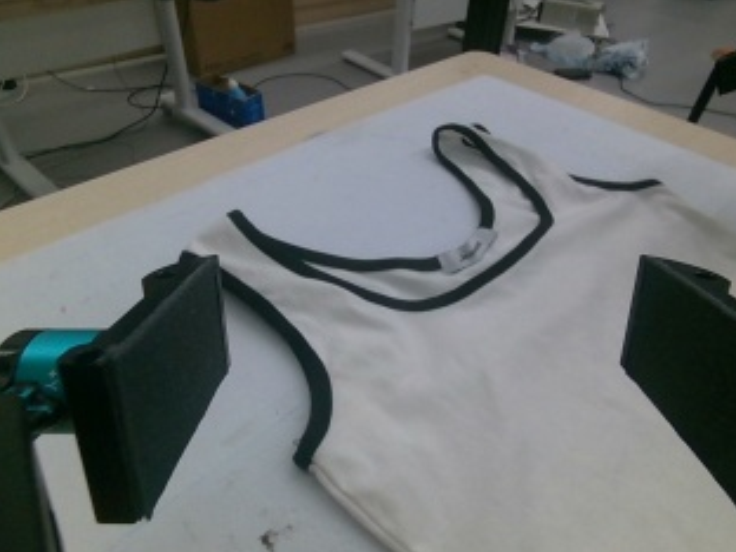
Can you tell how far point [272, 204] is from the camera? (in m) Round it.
Approximately 0.38 m
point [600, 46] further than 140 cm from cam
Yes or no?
Yes
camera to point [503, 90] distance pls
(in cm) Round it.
Approximately 56 cm
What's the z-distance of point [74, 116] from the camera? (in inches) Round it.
Approximately 74 in
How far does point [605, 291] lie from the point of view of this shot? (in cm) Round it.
Approximately 32 cm
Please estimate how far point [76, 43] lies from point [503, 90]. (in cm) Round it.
Approximately 149 cm
